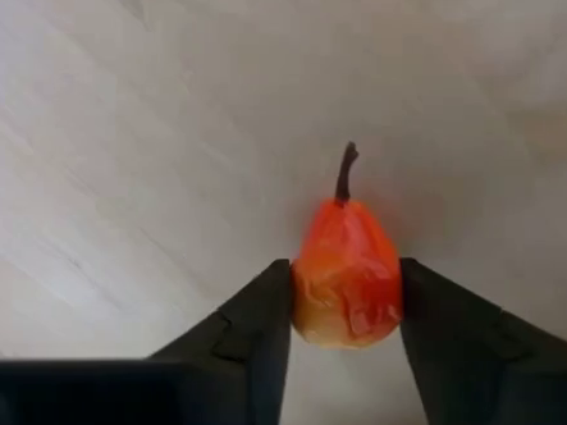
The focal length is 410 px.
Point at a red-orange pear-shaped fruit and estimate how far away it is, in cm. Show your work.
Position in the image: (347, 273)
Opposite edges: (341, 159), (350, 347)
Size in pixels = √((350 - 341)² + (347 - 159)²) = 188 px
Physical size ≈ 4.4 cm
Distance = focal length × physical size / size in pixels = 410 × 4.4 / 188 = 9.6 cm
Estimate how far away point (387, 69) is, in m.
0.084
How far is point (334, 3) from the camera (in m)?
0.080
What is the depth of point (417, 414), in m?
0.134
